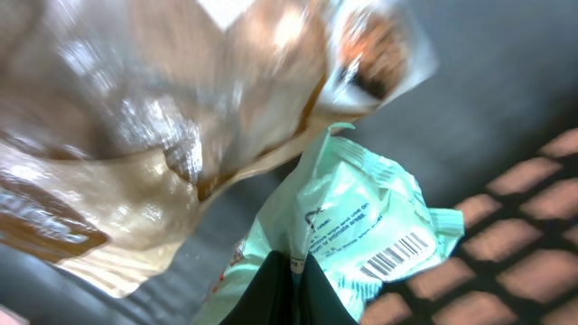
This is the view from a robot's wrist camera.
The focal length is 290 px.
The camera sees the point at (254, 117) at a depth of 13.5 cm.
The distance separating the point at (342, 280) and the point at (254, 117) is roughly 8.0 cm.
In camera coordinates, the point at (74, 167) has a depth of 12.2 cm.
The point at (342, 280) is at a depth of 12.0 cm.
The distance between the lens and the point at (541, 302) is 12.1 cm.
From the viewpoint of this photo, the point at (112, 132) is 12.3 cm away.
